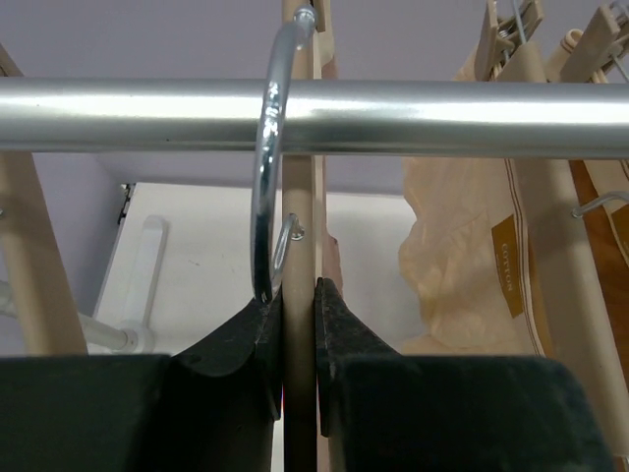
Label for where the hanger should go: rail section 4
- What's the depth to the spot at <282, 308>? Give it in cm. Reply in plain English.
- Estimated at 11.5cm.
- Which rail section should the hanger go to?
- Rail section 4
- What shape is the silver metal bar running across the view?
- It is a long, straight, round tube.
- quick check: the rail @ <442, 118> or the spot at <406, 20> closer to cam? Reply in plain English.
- the rail @ <442, 118>
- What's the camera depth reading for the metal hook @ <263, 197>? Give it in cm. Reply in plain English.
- It's about 8.2cm away.
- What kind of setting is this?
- Hangers on a clothes rail indoors
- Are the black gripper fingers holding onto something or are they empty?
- They appear closed around a tan wooden-looking hanger.
